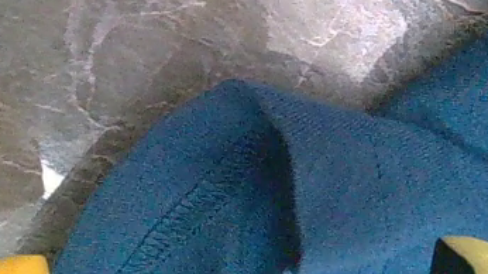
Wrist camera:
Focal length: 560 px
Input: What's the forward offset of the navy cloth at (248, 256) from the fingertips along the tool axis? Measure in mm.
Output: about 11 mm
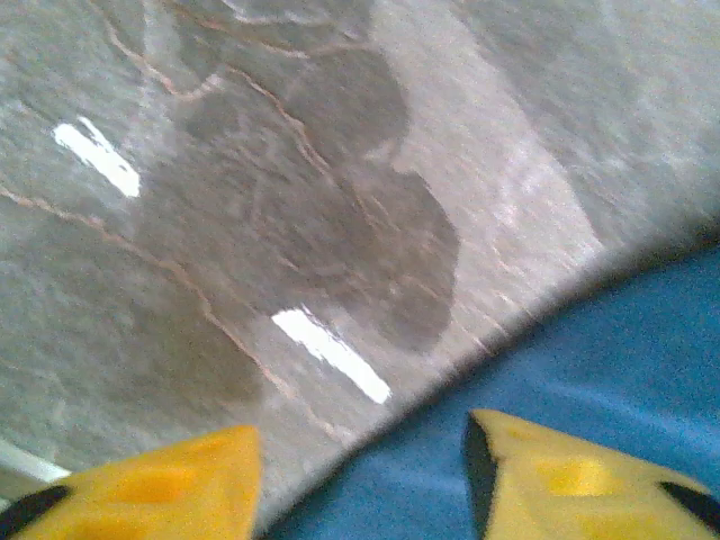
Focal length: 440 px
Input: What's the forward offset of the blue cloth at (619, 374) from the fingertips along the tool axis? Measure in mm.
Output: about 12 mm
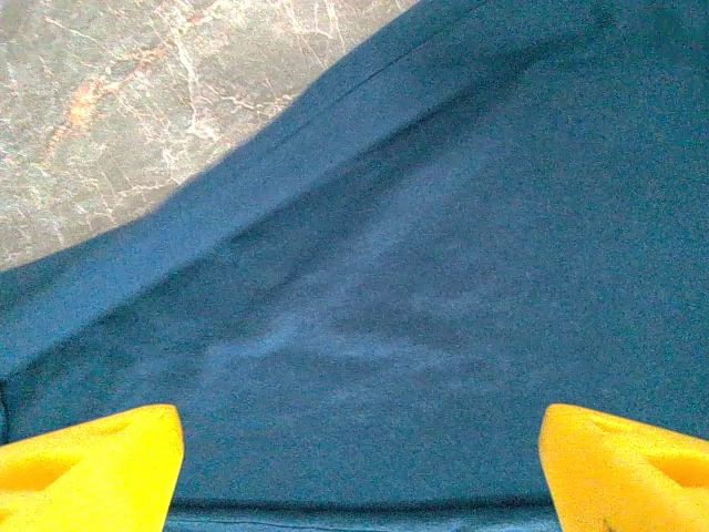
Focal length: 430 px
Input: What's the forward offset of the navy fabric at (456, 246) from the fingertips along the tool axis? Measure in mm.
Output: about 90 mm
